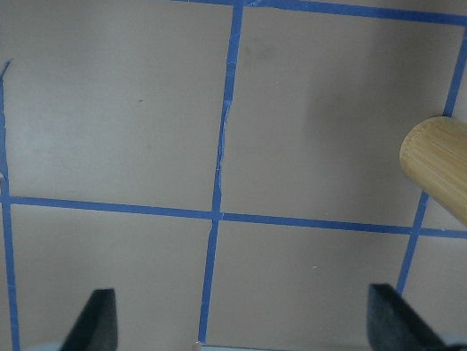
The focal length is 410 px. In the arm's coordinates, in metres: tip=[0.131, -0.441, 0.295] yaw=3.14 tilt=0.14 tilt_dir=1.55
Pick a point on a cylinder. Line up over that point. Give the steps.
Cylinder: at (444, 152)
Spot straight below the gripper: (221, 132)
Gap right in the image ≈ 0.209 m
Gap up in the image ≈ -0.010 m
Image right, in the arm's axes = (cos(yaw), sin(yaw)) = (cos(3.14), sin(3.14)) = (-1.000, 0.002)
Image up, in the arm's axes = (-sin(yaw), cos(yaw)) = (-0.002, -1.000)
Move = gap right × image right + gap up × image up = 0.209 × (-1.000, 0.002) + (-0.010) × (-0.002, -1.000) = (-0.209, 0.010) m
New position = tip + move = (0.131, -0.441) + (-0.209, 0.010) = (-0.078, -0.431) m
Length of the move = √((-0.209)² + 0.010²) = 0.209 m
Lined up already (within 0.02 m)? 0.209 ≥ 0.02, so no
